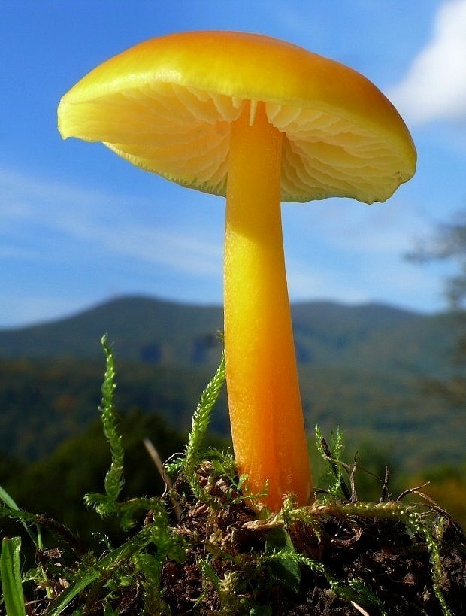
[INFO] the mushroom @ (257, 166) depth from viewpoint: 13.3 centimetres.
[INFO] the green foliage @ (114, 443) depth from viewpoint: 12.0 centimetres.
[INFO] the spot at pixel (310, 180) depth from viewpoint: 16.1 centimetres.
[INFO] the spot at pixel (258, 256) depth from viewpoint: 13.2 centimetres.
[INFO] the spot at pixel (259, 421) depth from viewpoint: 13.1 centimetres.
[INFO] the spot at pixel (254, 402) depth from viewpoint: 13.1 centimetres.
